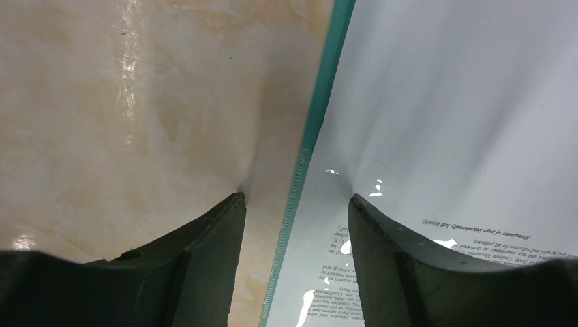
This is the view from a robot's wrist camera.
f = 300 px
Q: Okay, the point at (100, 96) versus the point at (362, 175): which one's closer to the camera?
A: point at (100, 96)
Q: The sheet at (463, 102) — depth in cm? Digits only.
A: 13.4
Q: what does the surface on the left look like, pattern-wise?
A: Mottled beige, marble-like
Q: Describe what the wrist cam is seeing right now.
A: Two dark gripper fingers reach in from the bottom over a flat scene. On the right is a smooth white sheet-like surface with printed text and a green strip along its left edge. On the left is a beige, marbled surface.
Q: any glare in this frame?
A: Yes, small bright reflections
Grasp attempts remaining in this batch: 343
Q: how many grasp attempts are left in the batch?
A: There are 343 grasp attempts left in the batch.
